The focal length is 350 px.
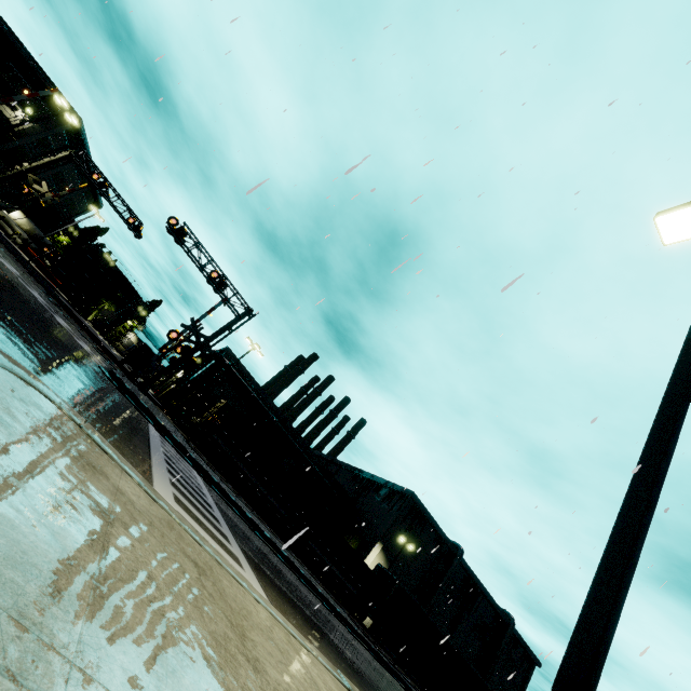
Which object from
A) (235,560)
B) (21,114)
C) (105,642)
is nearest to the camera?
(105,642)

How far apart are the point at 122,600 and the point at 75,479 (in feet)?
3.03

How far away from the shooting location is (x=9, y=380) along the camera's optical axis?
2.45 meters

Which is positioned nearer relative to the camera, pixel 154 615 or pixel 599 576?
pixel 154 615

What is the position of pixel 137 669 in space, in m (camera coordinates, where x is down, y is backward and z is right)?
(1.15, -1.23, -0.74)

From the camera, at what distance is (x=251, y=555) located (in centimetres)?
842

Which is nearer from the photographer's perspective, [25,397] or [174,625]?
[174,625]

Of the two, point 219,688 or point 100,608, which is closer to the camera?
point 100,608

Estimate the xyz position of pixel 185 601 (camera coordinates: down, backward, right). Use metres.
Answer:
(1.52, -2.05, -0.95)

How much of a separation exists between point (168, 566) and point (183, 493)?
5454 mm

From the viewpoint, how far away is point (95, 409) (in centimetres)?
610

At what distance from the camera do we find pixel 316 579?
1082 inches

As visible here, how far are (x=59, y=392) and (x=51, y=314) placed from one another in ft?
37.8

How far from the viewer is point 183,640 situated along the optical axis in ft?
5.47

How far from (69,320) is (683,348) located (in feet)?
86.6

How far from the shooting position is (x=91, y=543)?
5.40 ft

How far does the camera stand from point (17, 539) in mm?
1228

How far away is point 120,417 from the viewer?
7.92 metres

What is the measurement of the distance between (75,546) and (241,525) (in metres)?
12.5

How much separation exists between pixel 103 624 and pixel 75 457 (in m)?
1.50

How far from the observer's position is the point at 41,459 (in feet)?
6.23

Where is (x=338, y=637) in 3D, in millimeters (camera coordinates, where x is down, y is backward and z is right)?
(9153, -10828, -220)

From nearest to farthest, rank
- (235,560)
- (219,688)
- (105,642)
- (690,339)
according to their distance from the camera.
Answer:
(105,642) → (219,688) → (690,339) → (235,560)
